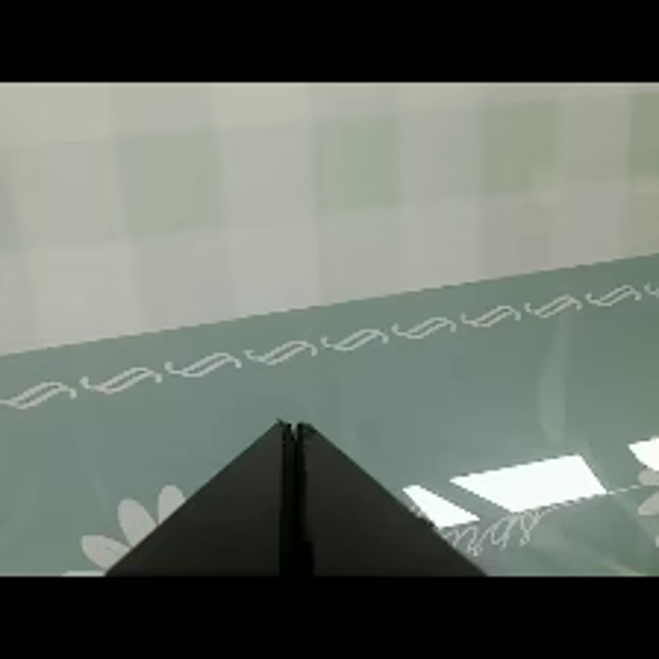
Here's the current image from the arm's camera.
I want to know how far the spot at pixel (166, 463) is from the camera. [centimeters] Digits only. 31.5
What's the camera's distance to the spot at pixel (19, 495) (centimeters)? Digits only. 29.9
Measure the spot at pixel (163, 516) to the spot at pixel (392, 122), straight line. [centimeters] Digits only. 20.2
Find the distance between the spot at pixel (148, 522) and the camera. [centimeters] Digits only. 31.9
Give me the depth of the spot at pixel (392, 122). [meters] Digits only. 0.304
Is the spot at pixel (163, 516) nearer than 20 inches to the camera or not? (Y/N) Y
